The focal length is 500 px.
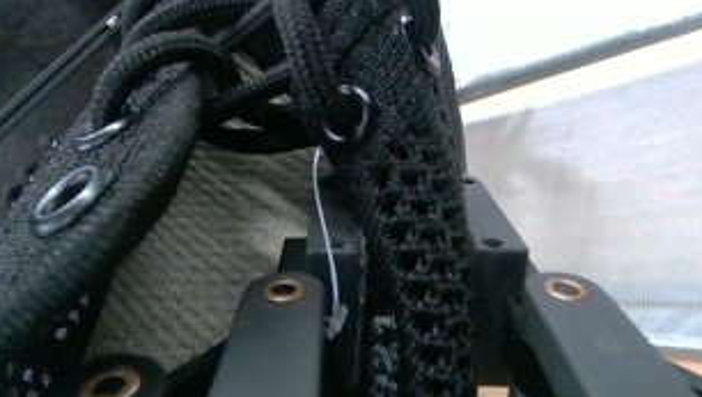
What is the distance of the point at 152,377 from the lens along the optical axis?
0.207ft

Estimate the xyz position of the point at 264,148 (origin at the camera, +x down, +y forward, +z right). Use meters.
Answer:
(-0.010, 0.097, -0.017)

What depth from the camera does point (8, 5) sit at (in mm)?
1124

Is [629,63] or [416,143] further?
[629,63]

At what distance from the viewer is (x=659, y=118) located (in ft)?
1.221

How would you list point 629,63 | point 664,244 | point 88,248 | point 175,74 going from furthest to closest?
point 629,63 → point 664,244 → point 175,74 → point 88,248

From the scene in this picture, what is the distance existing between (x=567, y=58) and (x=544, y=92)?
0.047m

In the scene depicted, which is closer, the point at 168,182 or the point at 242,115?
the point at 168,182

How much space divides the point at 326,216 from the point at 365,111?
20 millimetres

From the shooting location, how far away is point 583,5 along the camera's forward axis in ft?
1.747

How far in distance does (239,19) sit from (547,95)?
45.7 centimetres

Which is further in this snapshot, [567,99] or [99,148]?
[567,99]

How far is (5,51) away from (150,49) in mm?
1318

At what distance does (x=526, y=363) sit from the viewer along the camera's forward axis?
0.075m

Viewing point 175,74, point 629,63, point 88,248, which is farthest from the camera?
point 629,63

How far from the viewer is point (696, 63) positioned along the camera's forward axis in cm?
38.1

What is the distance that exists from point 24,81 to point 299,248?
4.289 ft

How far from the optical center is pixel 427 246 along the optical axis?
77mm

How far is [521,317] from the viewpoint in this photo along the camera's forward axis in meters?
0.077

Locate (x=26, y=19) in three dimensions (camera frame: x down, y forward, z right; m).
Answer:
(-0.421, 1.146, -0.762)

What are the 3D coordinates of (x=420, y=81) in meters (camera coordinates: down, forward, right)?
(-0.019, 0.082, 0.012)

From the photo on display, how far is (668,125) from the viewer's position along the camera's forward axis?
36.3 centimetres

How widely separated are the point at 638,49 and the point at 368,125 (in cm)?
45.2
